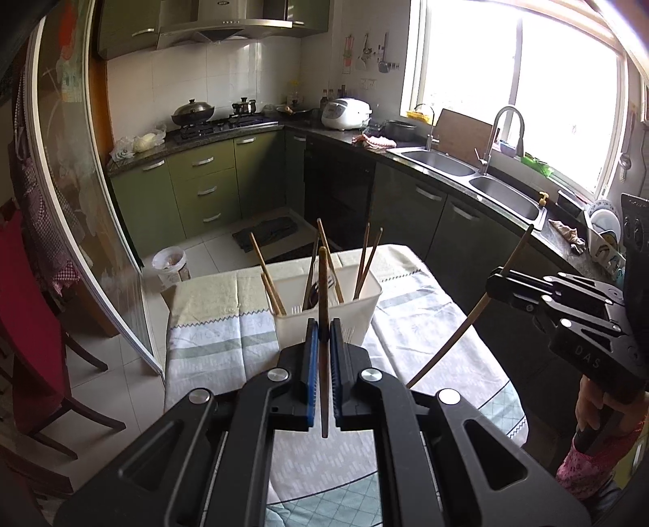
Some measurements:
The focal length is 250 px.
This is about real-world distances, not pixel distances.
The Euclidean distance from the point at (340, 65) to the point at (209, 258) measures 1.9 meters.
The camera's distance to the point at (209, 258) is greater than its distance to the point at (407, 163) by 0.7 meters.
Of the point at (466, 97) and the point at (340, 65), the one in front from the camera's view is the point at (466, 97).
